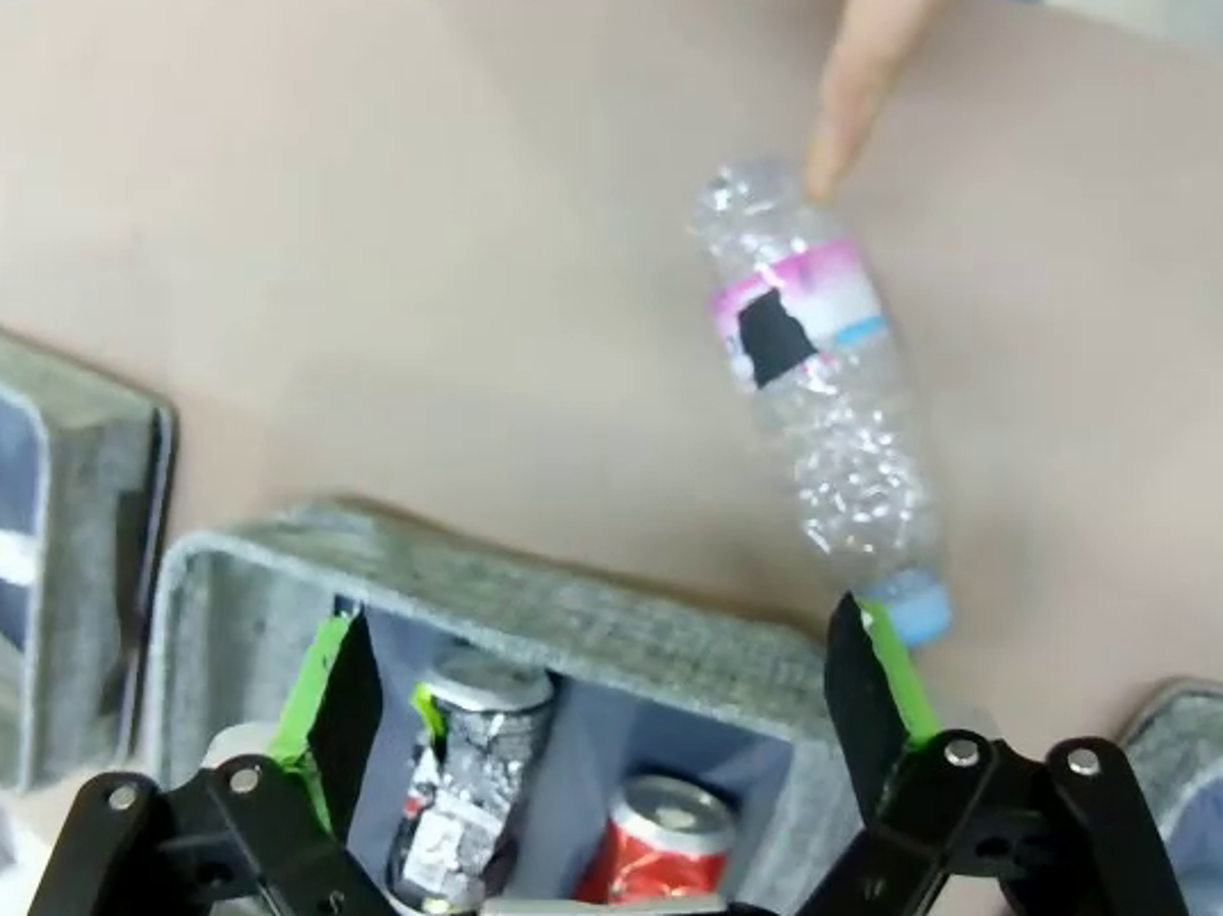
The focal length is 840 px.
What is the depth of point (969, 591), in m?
0.27
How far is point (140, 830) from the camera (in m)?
0.09
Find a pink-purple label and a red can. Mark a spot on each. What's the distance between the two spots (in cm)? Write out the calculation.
Pink-purple label: at (827, 290), depth ≈ 24.4 cm
Red can: at (663, 837), depth ≈ 26.5 cm
Offset across the image ≈ 19.1 cm
Depth offset = 26.5 − 24.4 = 2.1 cm
Straight-line distance = √(offset across the image² + depth offset²) = √(19.1² + 2.1²) = 19.2 cm
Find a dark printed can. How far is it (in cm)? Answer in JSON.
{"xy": [468, 766], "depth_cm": 30.1}
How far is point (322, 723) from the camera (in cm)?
11.5
